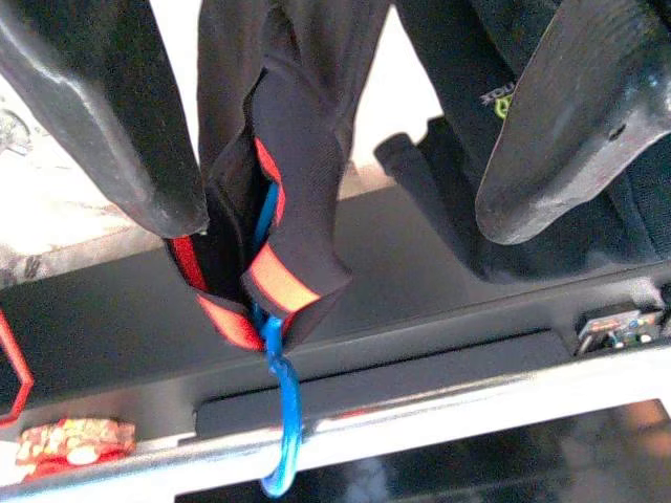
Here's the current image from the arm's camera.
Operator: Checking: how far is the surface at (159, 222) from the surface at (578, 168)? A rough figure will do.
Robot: Best guess: 8 cm.
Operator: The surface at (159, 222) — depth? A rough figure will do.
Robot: Roughly 8 cm from the viewpoint.
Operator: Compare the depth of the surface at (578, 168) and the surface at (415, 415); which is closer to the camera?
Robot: Going with the surface at (578, 168).
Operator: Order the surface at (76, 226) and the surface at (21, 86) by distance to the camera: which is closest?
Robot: The surface at (21, 86).
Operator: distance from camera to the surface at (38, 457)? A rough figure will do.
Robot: Around 92 cm.
